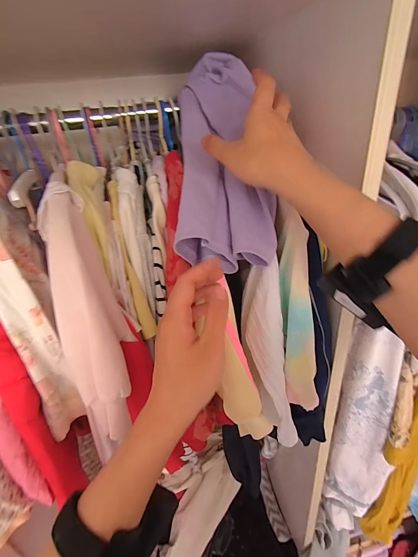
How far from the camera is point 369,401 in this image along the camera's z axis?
1.598 ft

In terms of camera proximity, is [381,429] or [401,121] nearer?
[381,429]

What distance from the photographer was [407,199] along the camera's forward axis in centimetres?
40.9

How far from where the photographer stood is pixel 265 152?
248 millimetres

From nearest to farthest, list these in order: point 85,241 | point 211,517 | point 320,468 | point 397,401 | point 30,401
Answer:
1. point 85,241
2. point 30,401
3. point 397,401
4. point 320,468
5. point 211,517

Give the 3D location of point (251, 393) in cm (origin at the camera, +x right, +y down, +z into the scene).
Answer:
(5.2, 14.1, 34.4)

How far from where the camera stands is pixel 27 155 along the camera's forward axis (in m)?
0.39

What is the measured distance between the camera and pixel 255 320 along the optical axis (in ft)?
1.17

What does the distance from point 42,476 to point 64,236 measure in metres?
0.30

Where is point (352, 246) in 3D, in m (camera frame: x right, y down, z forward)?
(0.112, -0.025, 0.219)

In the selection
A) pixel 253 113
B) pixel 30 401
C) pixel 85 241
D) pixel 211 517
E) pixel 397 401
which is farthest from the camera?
pixel 211 517

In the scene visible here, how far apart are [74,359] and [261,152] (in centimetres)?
28.2

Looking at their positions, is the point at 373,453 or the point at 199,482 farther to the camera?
the point at 199,482

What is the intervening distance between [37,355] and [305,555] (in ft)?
2.48

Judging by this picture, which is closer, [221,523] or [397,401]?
[397,401]

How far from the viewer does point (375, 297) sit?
8.77 inches

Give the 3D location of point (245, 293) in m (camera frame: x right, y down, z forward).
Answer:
(0.048, 0.019, 0.371)

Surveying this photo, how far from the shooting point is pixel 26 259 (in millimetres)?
356

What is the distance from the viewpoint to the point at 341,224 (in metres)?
0.22

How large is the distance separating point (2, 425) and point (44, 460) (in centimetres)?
6.8

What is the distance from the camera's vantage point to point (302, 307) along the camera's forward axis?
0.33 metres

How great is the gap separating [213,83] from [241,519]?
97.7 centimetres

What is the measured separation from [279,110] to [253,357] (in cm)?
28.7
